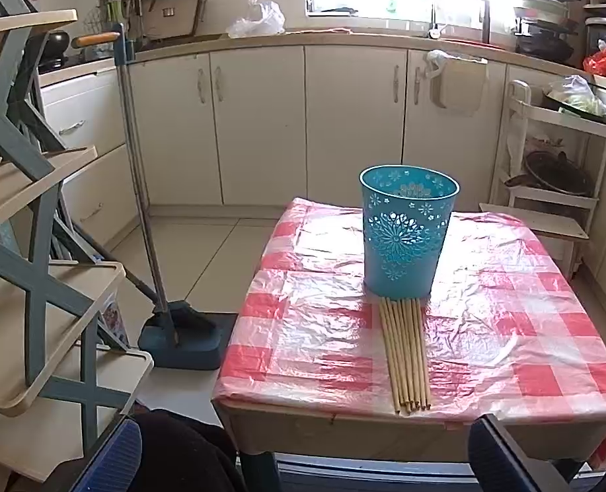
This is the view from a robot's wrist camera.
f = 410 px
- Which one is deeper in the image, point 521,302 or point 88,69?
[A] point 88,69 [B] point 521,302
- A
- Find the real distance, not the image one, between point 285,455 and point 549,423.
[A] 43.1 in [B] 12.1 in [C] 22.8 in
- C
- I wonder if point 549,423 is further away from the camera than point 492,277.
[A] Yes [B] No
- B
- camera to point 285,455 distance pls
[A] 3.4 in [B] 14.7 in [C] 30.3 in [D] 7.1 in
- C
- Camera-to-point 24,394 range?
[A] 7.8 in [B] 5.1 in [C] 11.9 in
- C
- Depth of point 279,457 from the viewer?
[A] 47.7 in [B] 30.2 in [C] 12.1 in [D] 19.1 in
- B
